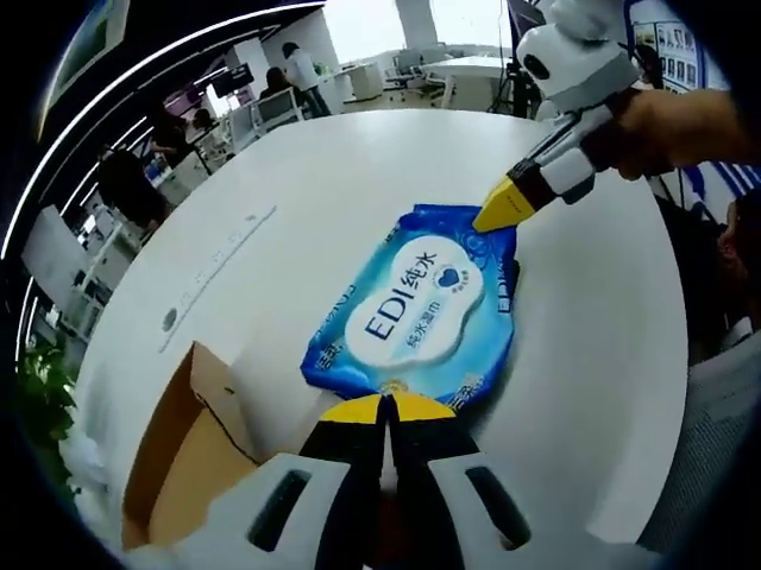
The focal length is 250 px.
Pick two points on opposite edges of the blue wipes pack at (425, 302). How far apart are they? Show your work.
Actual size ≈ 11.6 cm
Opposite edges: (342, 294), (510, 312)
Size in pixels = √((510 − 342)² + (312 − 294)²) = 169 px
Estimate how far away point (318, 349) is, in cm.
15.6
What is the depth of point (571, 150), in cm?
9.8
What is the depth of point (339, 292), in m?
0.229
